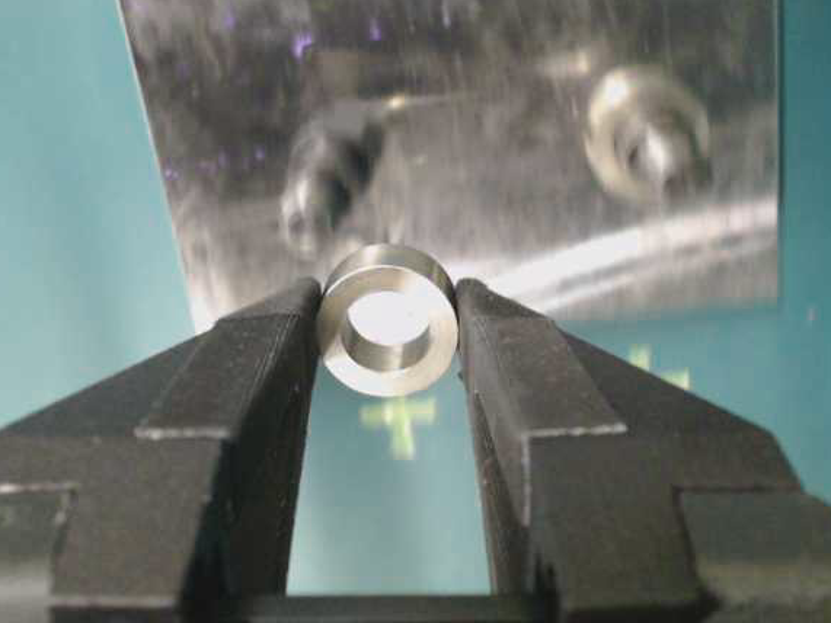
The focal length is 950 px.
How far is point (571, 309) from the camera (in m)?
0.238
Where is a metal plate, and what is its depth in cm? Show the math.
Location: (450, 114)
Edge pixels: (149, 132), (778, 112)
Size in pixels = sqrt((778 - 149)^2 + (132 - 112)^2) = 629 px
Real size ≈ 14.9 cm
Depth = focal length * real size / size in pixels = 950 * 14.9 / 629 = 22.5 cm
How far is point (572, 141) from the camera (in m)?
0.225
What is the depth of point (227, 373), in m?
0.109
